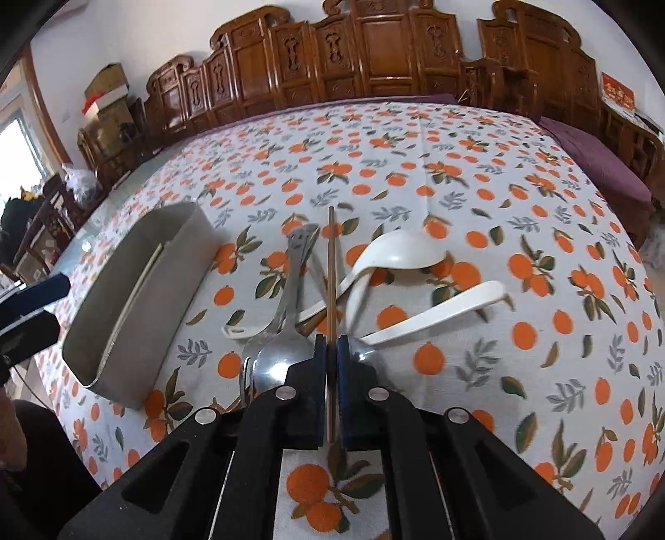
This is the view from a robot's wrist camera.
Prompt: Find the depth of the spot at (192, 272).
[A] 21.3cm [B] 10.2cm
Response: A

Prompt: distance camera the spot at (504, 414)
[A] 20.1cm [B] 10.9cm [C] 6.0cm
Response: B

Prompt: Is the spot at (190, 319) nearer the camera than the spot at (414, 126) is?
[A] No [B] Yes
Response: B

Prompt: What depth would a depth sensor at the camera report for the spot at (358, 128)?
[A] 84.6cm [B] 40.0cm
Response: B

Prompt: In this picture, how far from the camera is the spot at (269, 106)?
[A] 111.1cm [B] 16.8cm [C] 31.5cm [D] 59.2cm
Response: A

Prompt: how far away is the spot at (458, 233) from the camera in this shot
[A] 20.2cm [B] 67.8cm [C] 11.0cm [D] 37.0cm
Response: A

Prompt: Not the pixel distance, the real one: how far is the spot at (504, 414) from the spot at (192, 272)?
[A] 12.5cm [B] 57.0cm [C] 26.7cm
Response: C

